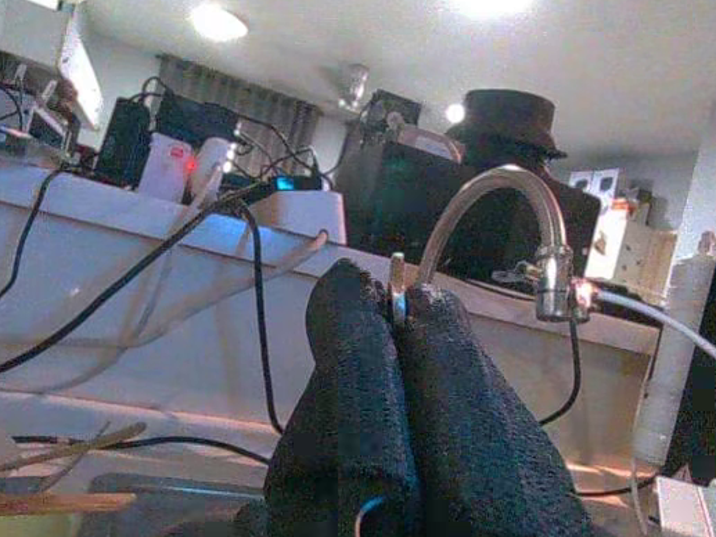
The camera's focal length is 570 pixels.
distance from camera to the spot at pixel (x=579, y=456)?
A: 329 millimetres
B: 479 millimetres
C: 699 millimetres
C
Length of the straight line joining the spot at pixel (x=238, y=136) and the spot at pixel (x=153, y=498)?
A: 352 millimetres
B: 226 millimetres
A
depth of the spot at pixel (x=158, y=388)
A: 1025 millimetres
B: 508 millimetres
B
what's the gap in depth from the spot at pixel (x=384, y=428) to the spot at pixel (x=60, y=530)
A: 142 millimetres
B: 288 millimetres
B
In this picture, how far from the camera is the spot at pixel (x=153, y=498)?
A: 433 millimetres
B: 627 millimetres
A
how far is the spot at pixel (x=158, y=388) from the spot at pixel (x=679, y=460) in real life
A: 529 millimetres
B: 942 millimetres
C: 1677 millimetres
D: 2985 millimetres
A
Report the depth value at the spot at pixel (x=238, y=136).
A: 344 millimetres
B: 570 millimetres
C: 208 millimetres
B
